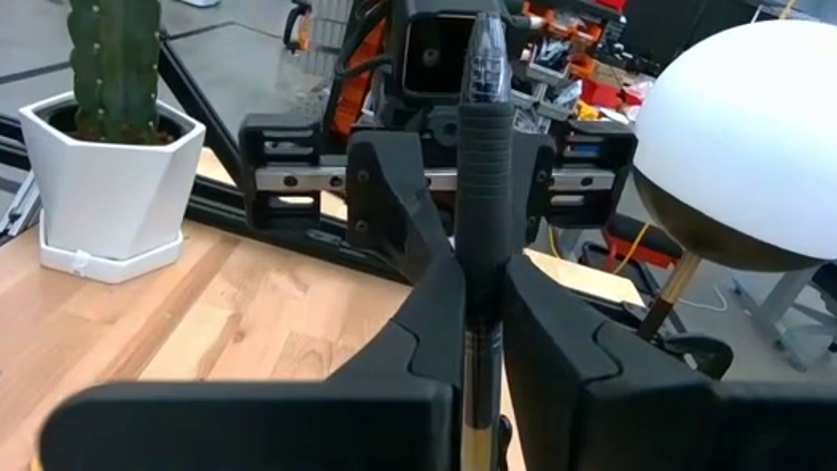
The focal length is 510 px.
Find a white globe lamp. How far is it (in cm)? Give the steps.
Position in the image: (783, 155)
Edges: (710, 38), (803, 267)
Apparent size = sqrt((803 - 710)^2 + (267 - 38)^2) = 247 px
Actual size: about 18.2 cm
Distance = focal length * actual size / apparent size = 510 * 18.2 / 247 = 37.6 cm
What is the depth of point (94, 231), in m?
0.447
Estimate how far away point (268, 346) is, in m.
0.465
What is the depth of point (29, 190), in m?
0.499
